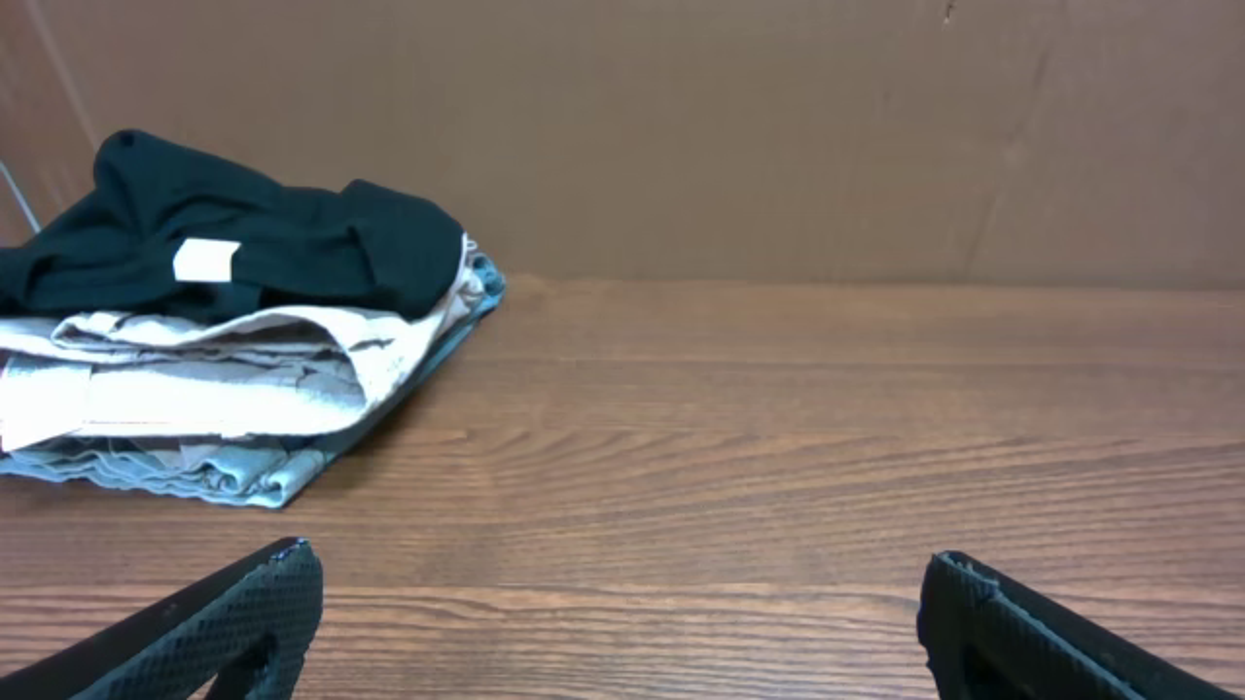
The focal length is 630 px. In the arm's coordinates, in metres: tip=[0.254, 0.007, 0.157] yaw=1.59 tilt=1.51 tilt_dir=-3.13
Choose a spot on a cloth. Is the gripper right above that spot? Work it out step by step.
Cloth: pixel (236, 473)
Going straight down, the gripper lands: below the image
Gap right in the image ≈ -0.194 m
Gap up in the image ≈ 0.187 m
Image right, in the arm's axes = (cos(yaw), sin(yaw)) = (cos(1.59), sin(1.59)) = (-0.019, 1.000)
Image up, in the arm's axes = (-sin(yaw), cos(yaw)) = (-1.000, -0.019)
Move = gap right × image right + gap up × image up = -0.194 × (-0.019, 1.000) + 0.187 × (-1.000, -0.019) = (-0.183, -0.198) m
Target = tip + move = (0.254, 0.007) + (-0.183, -0.198) = (0.071, -0.191) m
Length of the move = √((-0.183)² + (-0.198)²) = 0.270 m
Lined up (within 0.02 m)? 0.270 ≥ 0.02, so no
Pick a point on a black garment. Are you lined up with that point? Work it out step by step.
Black garment: pixel (360, 245)
Going straight down, the gripper lands: below the image
Gap right in the image ≈ -0.159 m
Gap up in the image ≈ 0.303 m
Image right, in the arm's axes = (cos(yaw), sin(yaw)) = (cos(1.59), sin(1.59)) = (-0.019, 1.000)
Image up, in the arm's axes = (-sin(yaw), cos(yaw)) = (-1.000, -0.019)
Move = gap right × image right + gap up × image up = -0.159 × (-0.019, 1.000) + 0.303 × (-1.000, -0.019) = (-0.300, -0.165) m
Target = tip + move = (0.254, 0.007) + (-0.300, -0.165) = (-0.046, -0.158) m
Length of the move = √((-0.300)² + (-0.165)²) = 0.342 m
Lined up (within 0.02 m)? 0.342 ≥ 0.02, so no
